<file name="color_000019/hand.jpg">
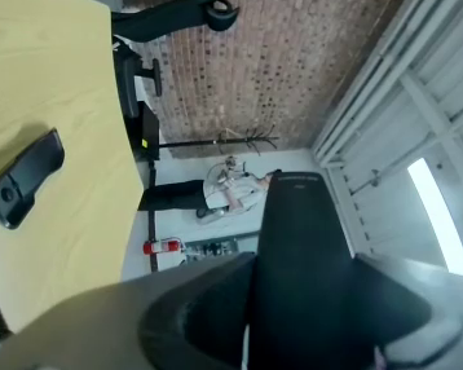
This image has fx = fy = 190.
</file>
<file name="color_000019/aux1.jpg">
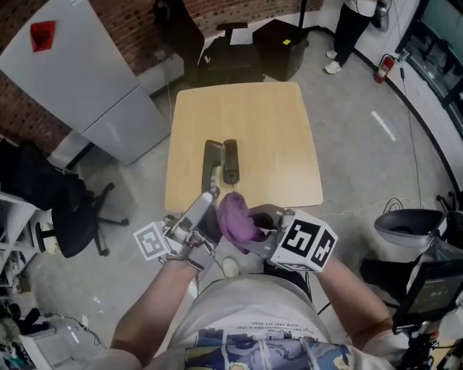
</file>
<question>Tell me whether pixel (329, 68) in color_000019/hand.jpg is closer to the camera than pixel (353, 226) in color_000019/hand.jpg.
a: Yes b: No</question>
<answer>a: Yes</answer>
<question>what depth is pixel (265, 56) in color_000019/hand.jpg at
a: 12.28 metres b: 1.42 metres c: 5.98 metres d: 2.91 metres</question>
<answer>b: 1.42 metres</answer>
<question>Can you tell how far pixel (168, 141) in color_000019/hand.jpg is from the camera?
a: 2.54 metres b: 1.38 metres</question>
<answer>a: 2.54 metres</answer>
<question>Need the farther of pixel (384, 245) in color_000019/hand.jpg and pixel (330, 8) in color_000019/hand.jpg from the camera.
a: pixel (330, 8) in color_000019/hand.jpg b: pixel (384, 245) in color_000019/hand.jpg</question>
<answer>b: pixel (384, 245) in color_000019/hand.jpg</answer>
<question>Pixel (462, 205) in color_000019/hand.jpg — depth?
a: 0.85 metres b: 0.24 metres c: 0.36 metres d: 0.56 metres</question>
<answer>a: 0.85 metres</answer>
